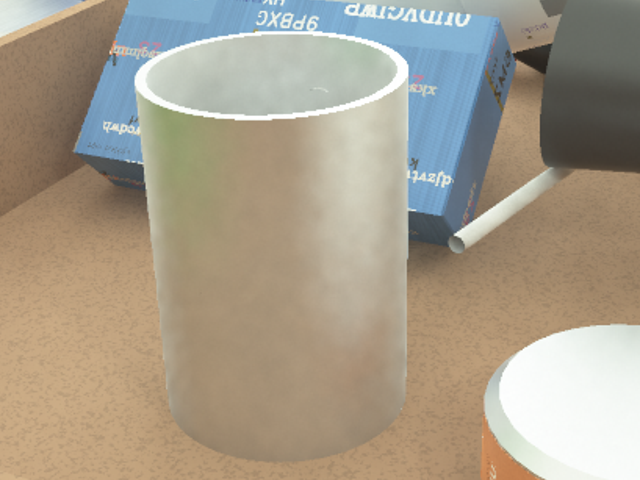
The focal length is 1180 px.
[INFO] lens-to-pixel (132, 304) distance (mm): 442
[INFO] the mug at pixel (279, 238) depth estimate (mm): 319
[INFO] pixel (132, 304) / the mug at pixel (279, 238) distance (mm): 138
